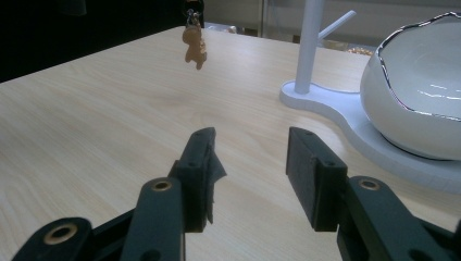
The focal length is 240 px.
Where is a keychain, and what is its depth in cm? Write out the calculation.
Position in the image: (196, 54)
Edge pixels: (183, 40), (202, 38)
Span in pixels = √((202 − 183)² + (40 − 38)²) = 19 px
Actual span ≈ 2.4 cm
Depth = focal length × actual span / span in pixels = 240 × 2.4 / 19 = 30.3 cm
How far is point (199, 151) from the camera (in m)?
0.081
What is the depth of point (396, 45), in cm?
22.5
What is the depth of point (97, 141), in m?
0.272
